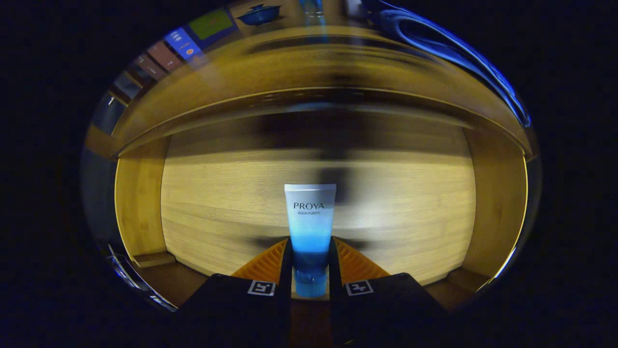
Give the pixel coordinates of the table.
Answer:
(309, 63)

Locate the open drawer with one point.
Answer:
(217, 212)

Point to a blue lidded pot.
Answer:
(259, 13)

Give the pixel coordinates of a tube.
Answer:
(310, 227)

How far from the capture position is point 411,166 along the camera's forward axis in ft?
0.380

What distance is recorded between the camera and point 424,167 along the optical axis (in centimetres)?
11.4

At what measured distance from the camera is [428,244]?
119mm
